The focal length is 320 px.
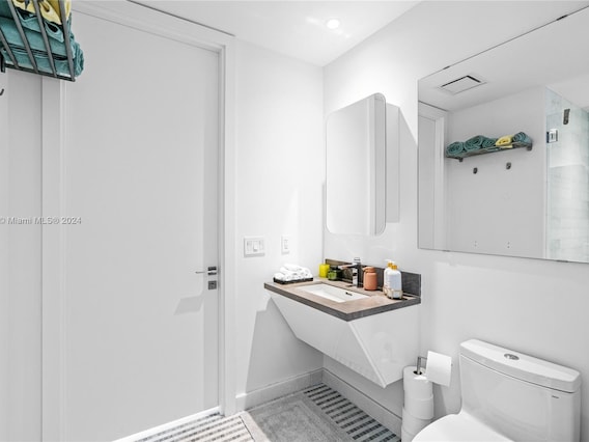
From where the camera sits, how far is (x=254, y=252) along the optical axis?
2.13m

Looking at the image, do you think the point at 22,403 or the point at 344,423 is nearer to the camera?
the point at 22,403

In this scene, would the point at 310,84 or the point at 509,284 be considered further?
the point at 310,84

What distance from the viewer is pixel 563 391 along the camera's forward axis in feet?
3.85

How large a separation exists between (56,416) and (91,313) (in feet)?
1.63

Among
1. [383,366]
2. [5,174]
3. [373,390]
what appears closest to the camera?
[5,174]

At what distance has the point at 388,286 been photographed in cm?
177

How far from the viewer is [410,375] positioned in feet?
5.54

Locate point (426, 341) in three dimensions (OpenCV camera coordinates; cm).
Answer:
(71, 65, 177)

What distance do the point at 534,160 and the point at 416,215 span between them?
0.59 metres

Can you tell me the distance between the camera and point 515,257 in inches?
55.4

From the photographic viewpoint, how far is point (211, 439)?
179 centimetres

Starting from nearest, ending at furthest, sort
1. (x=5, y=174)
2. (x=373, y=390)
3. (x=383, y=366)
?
(x=5, y=174), (x=383, y=366), (x=373, y=390)

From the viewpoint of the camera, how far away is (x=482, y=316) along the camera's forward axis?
1523 millimetres

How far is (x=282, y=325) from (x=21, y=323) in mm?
1487

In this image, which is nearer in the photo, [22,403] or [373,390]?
[22,403]

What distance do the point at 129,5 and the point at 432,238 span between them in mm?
2004

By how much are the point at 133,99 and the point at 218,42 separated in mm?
626

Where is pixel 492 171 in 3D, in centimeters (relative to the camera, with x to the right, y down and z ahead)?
(87, -22, 148)

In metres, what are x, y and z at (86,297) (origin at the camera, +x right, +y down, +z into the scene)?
(-1.08, 0.40, 1.63)

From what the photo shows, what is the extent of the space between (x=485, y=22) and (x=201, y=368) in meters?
2.37

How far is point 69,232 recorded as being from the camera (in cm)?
159

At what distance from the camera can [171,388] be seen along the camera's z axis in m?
1.88
